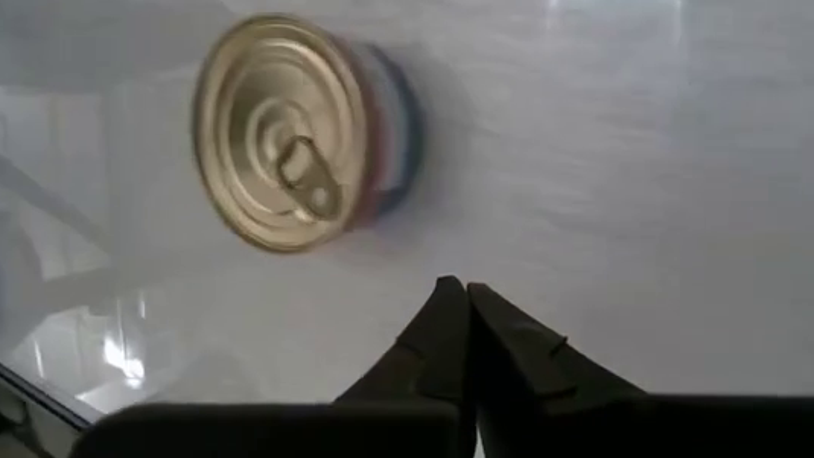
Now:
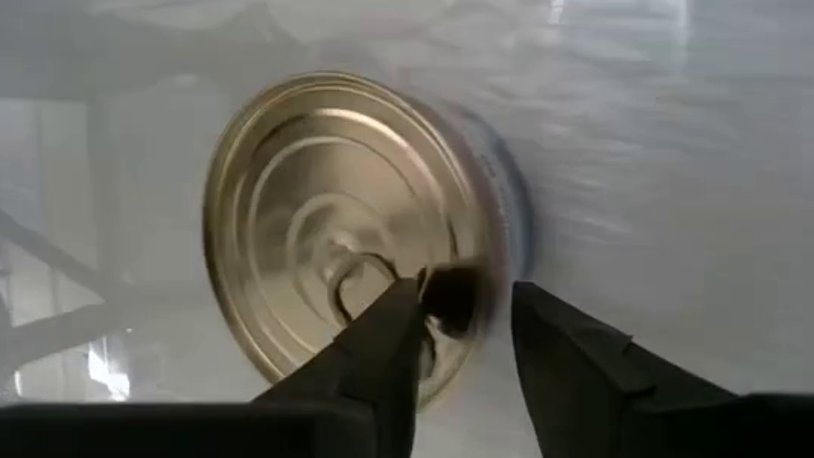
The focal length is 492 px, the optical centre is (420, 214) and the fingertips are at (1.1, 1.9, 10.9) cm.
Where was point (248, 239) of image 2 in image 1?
[224, 139]
